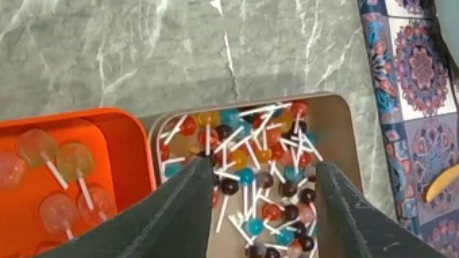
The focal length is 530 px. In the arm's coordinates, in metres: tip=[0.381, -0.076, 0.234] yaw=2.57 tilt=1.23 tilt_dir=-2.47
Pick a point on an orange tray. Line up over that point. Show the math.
Orange tray: at (11, 231)
Where the gripper would land: (25, 198)
Error right in the image ≈ -0.005 m
Error up in the image ≈ -0.019 m
Image right, in the arm's axes = (cos(yaw), sin(yaw)) = (cos(2.57), sin(2.57)) = (-0.841, 0.541)
Image up, in the arm's axes = (-sin(yaw), cos(yaw)) = (-0.541, -0.841)
Move = error right · image right + error up · image up = -0.005 · (-0.841, 0.541) + (-0.019) · (-0.541, -0.841) = (0.014, 0.013) m
Target = tip + move = (0.381, -0.076) + (0.014, 0.013) = (0.395, -0.063) m
Length of the move = √(0.014² + 0.013²) = 0.019 m
Already lined up (within 0.02 m)? 0.019 < 0.02, so yes
